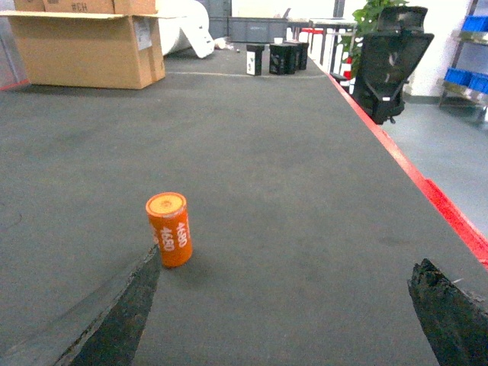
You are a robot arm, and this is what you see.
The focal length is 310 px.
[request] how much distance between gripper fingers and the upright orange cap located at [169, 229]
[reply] Around 26.3 centimetres
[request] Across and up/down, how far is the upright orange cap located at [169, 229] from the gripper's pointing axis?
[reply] 10.2 centimetres to the left, then 14.1 centimetres down
